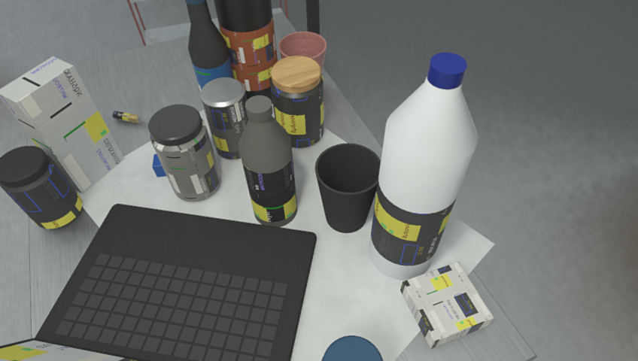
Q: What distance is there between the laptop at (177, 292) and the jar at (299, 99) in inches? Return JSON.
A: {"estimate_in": 12.4}
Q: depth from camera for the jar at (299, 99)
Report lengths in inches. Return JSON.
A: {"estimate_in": 25.2}
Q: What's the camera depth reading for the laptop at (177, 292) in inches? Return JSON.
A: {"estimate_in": 21.9}
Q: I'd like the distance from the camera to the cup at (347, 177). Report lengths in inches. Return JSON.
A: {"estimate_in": 24.6}
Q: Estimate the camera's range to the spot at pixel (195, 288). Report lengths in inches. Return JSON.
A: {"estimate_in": 22.0}
